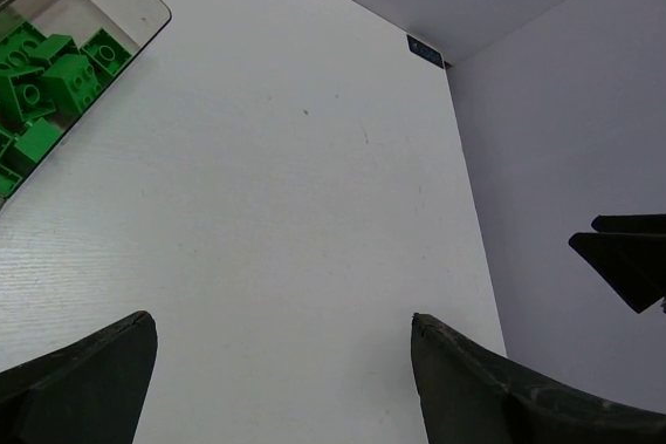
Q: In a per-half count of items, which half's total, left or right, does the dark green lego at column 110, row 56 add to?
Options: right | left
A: left
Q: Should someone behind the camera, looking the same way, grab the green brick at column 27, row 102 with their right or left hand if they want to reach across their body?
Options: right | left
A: right
